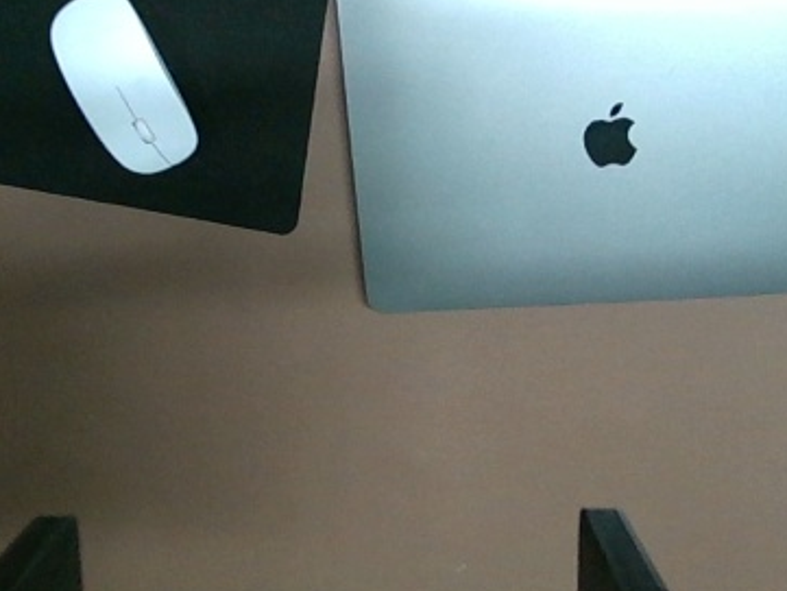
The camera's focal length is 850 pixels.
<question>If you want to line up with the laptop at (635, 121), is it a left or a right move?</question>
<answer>right</answer>
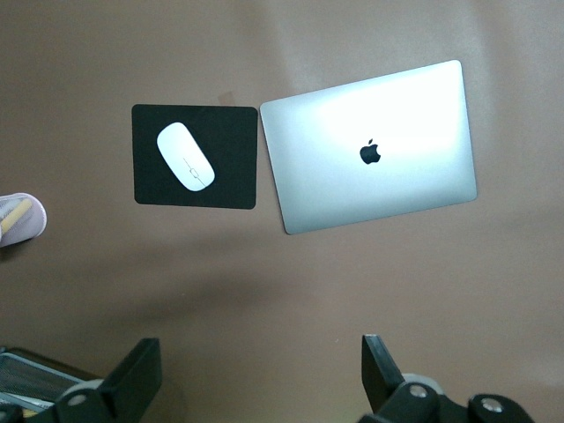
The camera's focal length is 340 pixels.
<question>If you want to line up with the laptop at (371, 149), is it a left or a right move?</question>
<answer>right</answer>
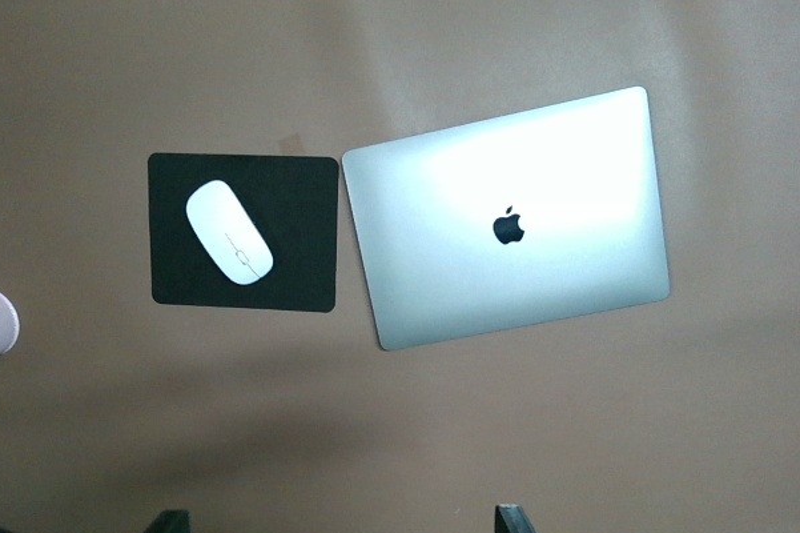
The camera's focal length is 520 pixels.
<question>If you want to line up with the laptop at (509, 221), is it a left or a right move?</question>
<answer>right</answer>
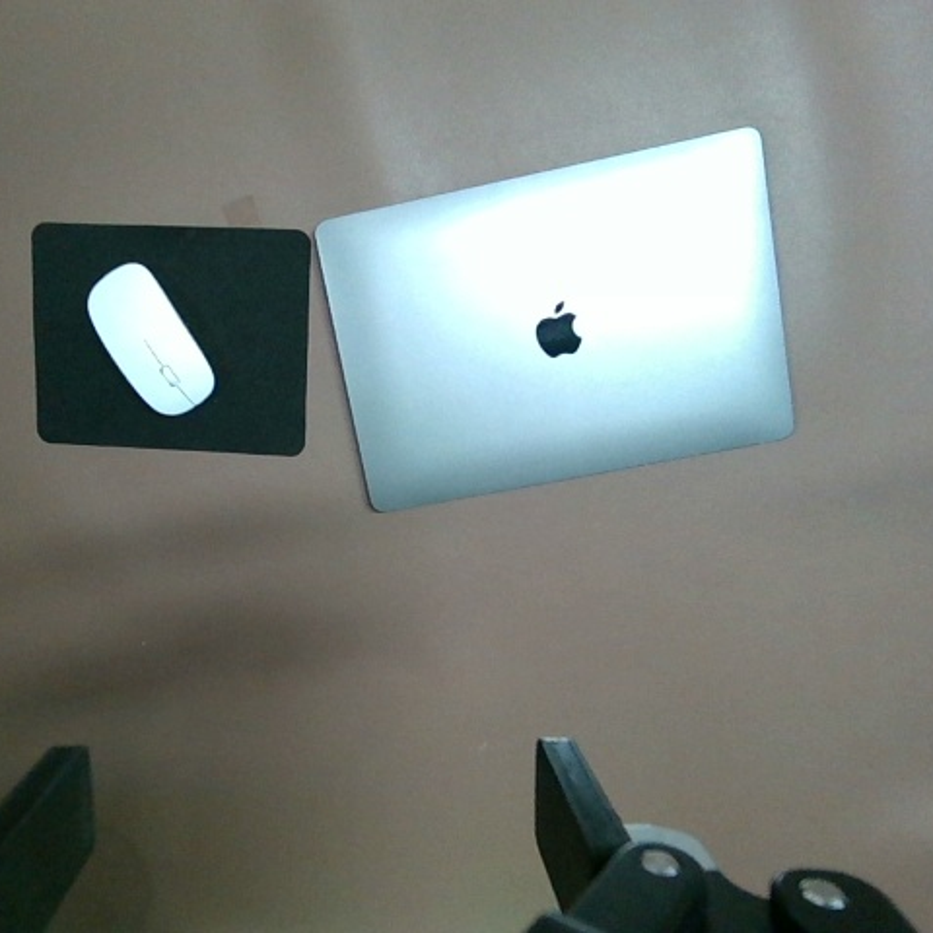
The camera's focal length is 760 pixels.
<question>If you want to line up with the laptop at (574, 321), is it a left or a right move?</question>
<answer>right</answer>
